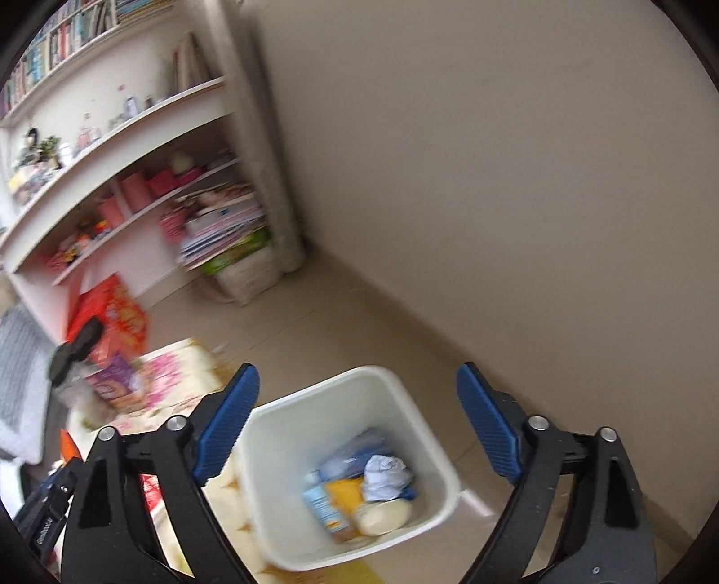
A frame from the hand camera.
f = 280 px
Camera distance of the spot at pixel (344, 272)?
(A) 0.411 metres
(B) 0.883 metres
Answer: (B) 0.883 metres
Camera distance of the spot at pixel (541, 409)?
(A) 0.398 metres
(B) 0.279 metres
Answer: (A) 0.398 metres
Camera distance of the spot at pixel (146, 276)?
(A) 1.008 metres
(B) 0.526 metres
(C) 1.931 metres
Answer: (A) 1.008 metres
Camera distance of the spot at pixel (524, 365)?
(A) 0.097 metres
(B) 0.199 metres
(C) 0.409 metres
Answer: (C) 0.409 metres
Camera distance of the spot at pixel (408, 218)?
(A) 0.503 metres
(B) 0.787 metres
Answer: (A) 0.503 metres
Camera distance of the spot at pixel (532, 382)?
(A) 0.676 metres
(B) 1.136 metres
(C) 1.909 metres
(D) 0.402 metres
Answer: (D) 0.402 metres
